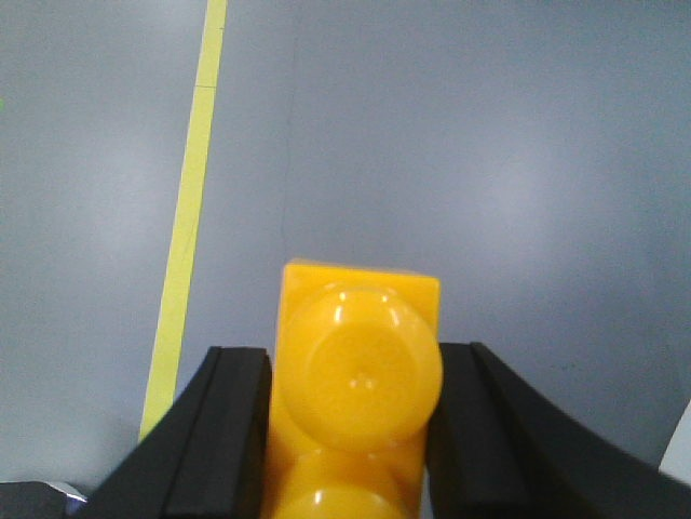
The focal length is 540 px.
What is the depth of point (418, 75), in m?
1.382
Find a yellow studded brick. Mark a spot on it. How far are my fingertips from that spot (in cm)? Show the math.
Where the fingertips would meet: at (345, 375), depth: about 12.0 cm
Yellow studded brick: at (363, 297), depth: about 10.6 cm
Ahead = object depth - fingertip depth = 10.6 - 12.0 = -1.4 cm
Right of the fingertips: about 0.3 cm
Down from the fingertips: about -1.9 cm
Straight-line distance = sqrt(ahead^2 + right^2 + down^2) = sqrt((-1.4)^2 + 0.3^2 + (-1.9)^2) = 2.4 cm
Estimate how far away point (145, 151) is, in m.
1.256
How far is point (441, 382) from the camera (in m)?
0.114
